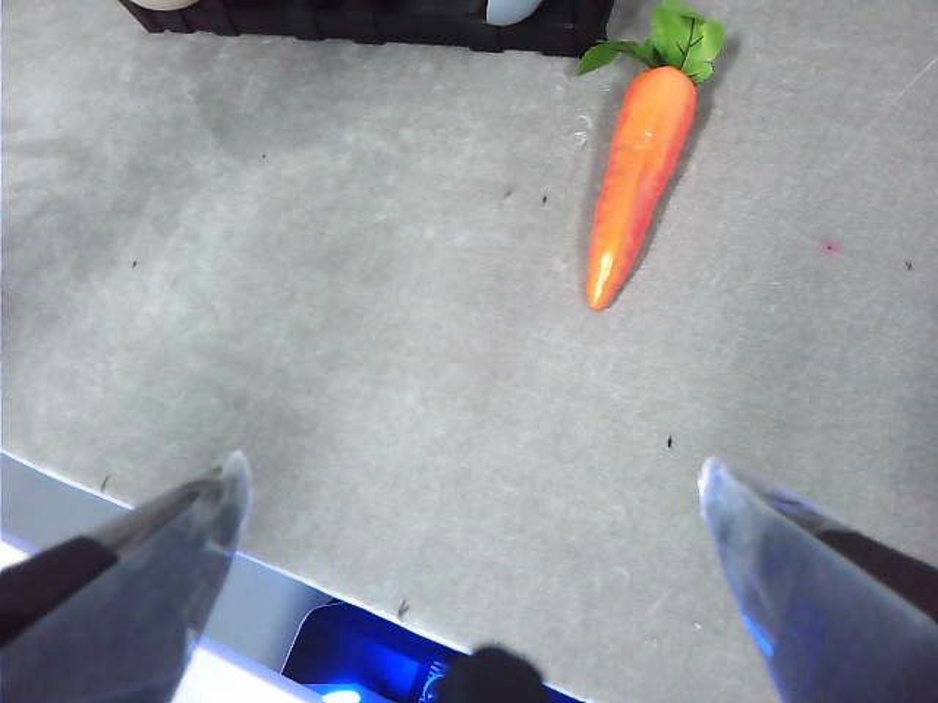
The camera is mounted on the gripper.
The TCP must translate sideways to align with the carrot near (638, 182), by 87 millimetres right.
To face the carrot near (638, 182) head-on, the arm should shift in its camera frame up.
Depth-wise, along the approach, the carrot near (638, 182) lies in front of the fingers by 254 millimetres.
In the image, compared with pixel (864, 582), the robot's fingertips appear higher.
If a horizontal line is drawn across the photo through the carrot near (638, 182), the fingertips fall below it.
